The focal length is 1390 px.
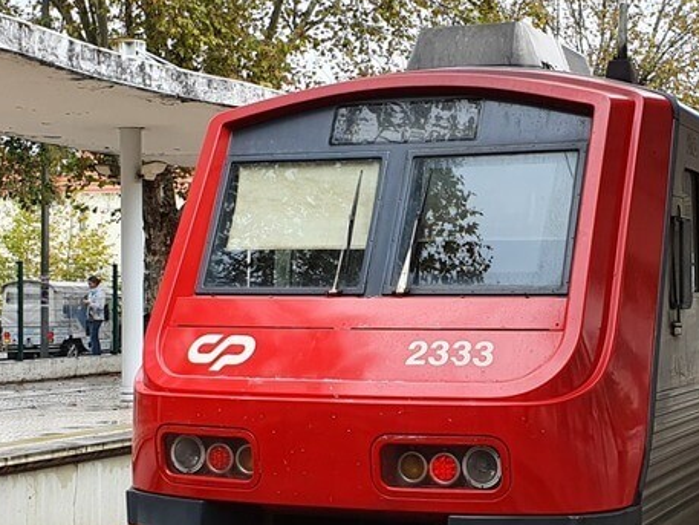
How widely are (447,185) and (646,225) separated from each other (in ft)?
2.74

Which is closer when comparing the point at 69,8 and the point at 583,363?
the point at 583,363

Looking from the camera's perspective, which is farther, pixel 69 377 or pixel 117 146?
pixel 69 377

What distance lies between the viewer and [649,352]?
551 centimetres

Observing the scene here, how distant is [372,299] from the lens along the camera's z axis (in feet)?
18.3

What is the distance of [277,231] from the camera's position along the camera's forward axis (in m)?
6.03

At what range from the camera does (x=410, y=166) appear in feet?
19.1

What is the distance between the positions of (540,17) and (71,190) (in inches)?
372

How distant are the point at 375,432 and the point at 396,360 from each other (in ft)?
1.04

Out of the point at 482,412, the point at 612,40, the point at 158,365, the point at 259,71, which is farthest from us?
the point at 612,40

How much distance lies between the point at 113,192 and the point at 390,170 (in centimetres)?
5655

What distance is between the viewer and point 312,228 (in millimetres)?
5928

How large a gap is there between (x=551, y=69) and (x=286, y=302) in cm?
196

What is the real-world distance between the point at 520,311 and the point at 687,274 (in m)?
1.16

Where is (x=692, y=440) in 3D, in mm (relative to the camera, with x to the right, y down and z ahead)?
(1540, 797, 6144)

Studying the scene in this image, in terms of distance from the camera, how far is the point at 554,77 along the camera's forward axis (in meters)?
5.91

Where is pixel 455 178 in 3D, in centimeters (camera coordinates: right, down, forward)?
(44, -35, 576)

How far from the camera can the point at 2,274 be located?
1853 inches

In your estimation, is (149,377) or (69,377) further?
(69,377)

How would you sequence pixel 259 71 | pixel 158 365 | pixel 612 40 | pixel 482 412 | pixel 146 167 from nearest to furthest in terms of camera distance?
pixel 482 412, pixel 158 365, pixel 146 167, pixel 259 71, pixel 612 40

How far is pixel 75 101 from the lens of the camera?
1398 cm

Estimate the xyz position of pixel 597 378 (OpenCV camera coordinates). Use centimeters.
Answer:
(91, 43, 508)

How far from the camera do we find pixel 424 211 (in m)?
5.75
